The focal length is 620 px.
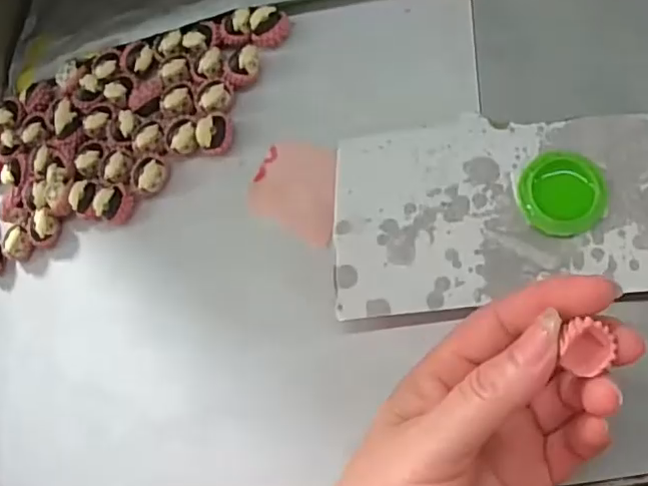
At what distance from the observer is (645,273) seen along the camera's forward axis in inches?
9.30

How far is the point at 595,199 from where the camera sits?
0.24 metres

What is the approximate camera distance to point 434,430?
0.19m

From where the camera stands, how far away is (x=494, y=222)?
0.851 ft

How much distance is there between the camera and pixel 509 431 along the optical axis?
8.57 inches

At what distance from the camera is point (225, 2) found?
32.6 centimetres

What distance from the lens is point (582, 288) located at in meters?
0.18

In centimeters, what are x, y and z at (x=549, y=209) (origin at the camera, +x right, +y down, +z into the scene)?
(9.4, -1.6, 25.0)

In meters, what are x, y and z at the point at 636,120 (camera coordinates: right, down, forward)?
(0.139, -0.063, 0.258)

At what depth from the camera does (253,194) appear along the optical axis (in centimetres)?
30.6

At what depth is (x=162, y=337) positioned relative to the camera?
296 millimetres
